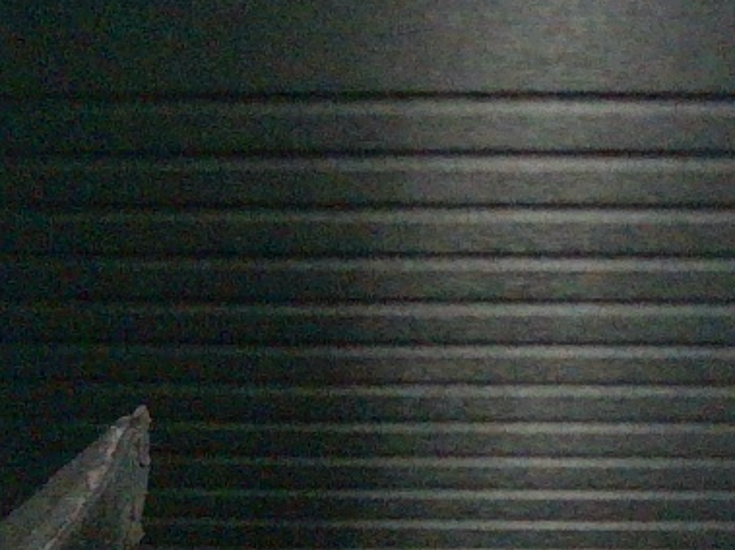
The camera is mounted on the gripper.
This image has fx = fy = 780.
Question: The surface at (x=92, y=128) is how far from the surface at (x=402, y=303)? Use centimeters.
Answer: 14.1

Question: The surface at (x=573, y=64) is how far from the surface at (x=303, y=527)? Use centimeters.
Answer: 26.2

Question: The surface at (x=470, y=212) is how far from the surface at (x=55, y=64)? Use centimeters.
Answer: 16.4

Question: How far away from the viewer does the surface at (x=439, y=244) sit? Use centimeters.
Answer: 31.2

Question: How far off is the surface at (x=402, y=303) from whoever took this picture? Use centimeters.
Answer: 32.8

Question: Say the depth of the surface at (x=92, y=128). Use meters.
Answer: 0.295

